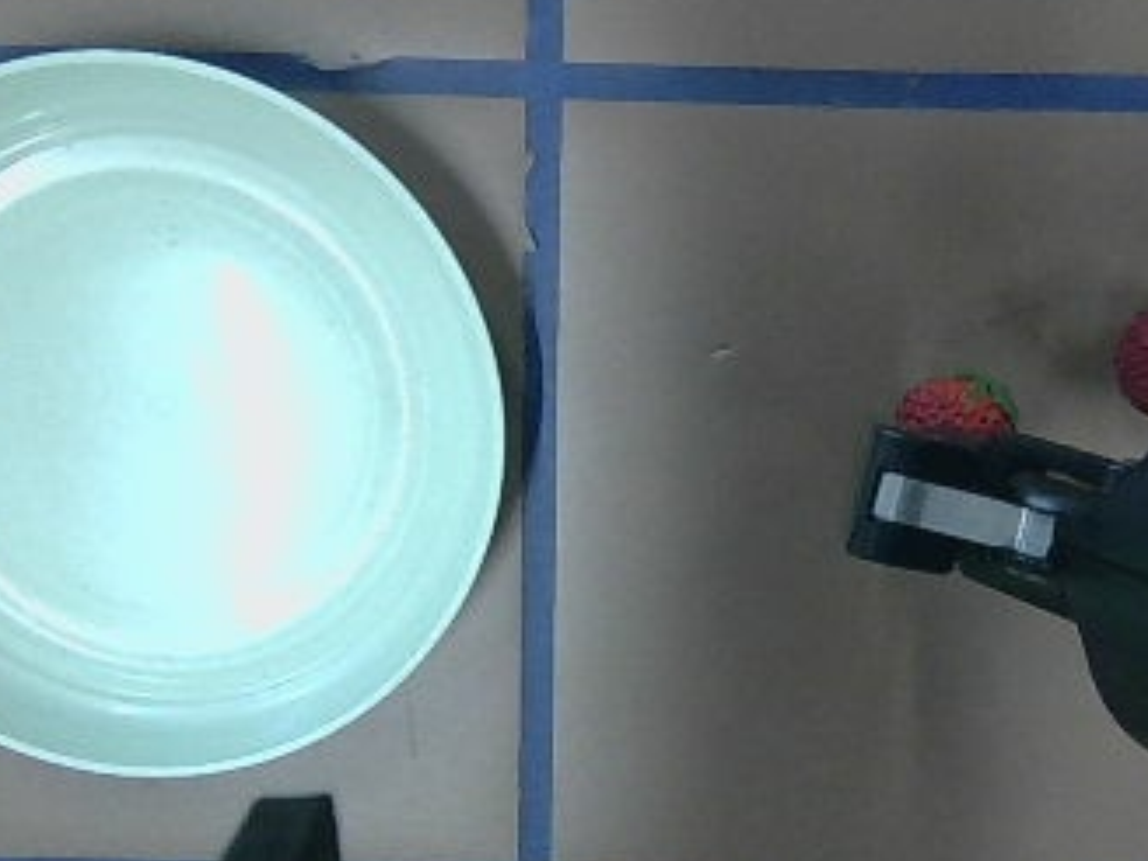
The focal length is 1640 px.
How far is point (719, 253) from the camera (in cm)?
44.4
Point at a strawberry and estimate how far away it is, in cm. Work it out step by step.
Location: (967, 407)
Edge pixels: (901, 406), (1013, 406)
Size in pixels = 1013 - 901 = 112 px
Physical size ≈ 3.0 cm
Depth = focal length × physical size / size in pixels = 1640 × 3.0 / 112 = 43.9 cm
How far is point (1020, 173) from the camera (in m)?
0.439
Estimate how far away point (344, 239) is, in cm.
43.3
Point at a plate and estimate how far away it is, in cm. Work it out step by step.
Location: (134, 400)
Edge pixels: (131, 54), (131, 771)
Size in pixels = 771 - 54 = 717 px
Physical size ≈ 19.2 cm
Depth = focal length × physical size / size in pixels = 1640 × 19.2 / 717 = 43.9 cm
